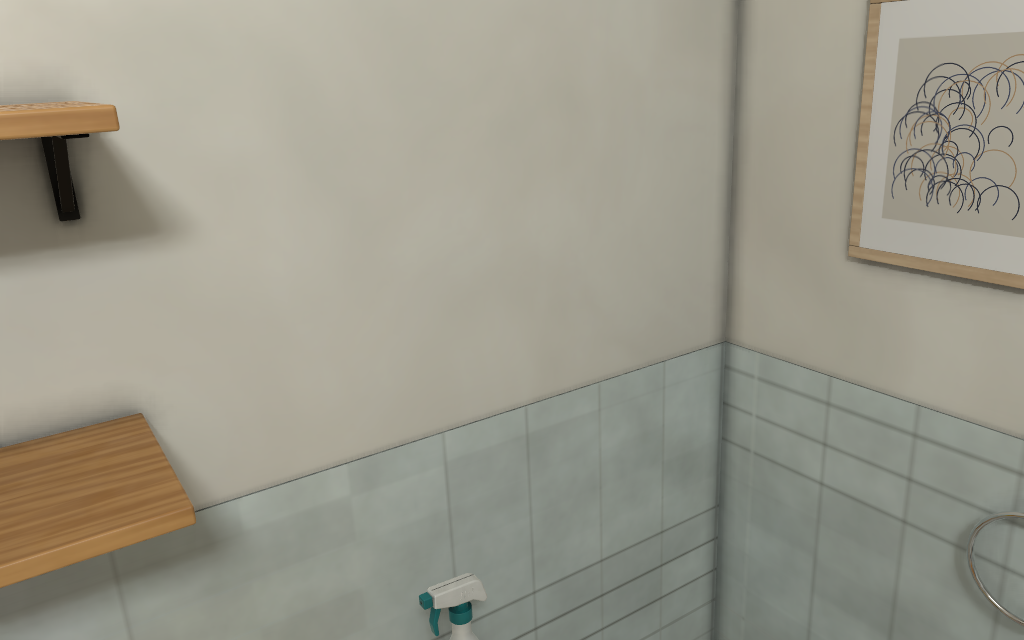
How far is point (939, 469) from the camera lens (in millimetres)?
1176

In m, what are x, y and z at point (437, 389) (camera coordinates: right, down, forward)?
(-0.109, 0.101, 1.151)

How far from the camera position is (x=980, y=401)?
1.107m

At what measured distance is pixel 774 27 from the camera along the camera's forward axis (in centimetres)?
125.8

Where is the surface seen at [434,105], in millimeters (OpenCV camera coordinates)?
(-103, -284, 1043)

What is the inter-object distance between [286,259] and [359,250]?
0.097m

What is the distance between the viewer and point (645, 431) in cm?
141.7

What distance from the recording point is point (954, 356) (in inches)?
44.28

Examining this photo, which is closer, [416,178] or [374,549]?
[416,178]

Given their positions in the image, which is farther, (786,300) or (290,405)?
(786,300)

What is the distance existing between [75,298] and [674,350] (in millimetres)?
951

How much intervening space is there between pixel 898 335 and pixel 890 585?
0.425 meters

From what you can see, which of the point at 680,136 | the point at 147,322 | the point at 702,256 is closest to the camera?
the point at 147,322

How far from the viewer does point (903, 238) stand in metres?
1.133

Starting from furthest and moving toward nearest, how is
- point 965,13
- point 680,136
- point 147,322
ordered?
point 680,136 → point 965,13 → point 147,322

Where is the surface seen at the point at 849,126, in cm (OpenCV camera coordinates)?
(50.7, -29.1, 118.6)

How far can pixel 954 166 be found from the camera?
3.453ft

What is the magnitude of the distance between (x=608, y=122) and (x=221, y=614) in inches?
34.99

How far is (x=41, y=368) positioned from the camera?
0.857 m

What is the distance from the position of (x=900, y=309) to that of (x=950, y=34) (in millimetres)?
388

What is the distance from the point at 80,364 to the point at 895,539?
120.0 centimetres

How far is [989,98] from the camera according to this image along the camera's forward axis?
99.9cm
